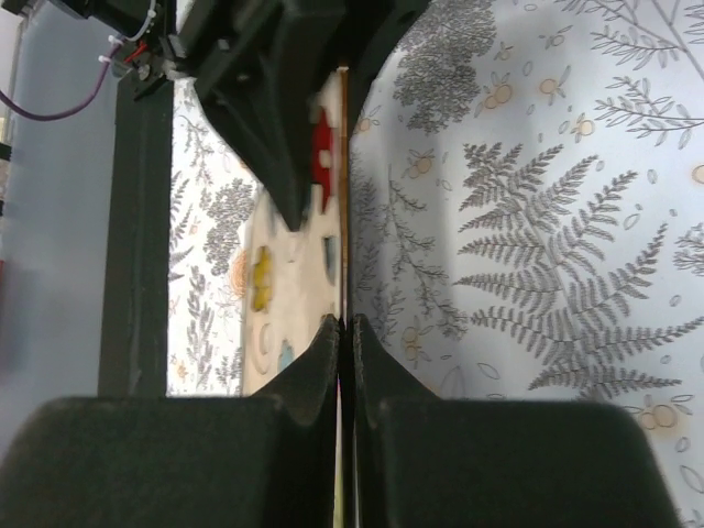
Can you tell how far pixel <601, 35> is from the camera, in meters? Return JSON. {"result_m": 0.222}
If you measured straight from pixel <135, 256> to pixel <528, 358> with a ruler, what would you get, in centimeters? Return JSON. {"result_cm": 40.1}
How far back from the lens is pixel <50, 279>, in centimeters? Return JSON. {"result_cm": 57.7}
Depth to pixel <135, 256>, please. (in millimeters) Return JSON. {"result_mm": 454}
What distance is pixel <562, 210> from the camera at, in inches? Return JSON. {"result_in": 8.6}
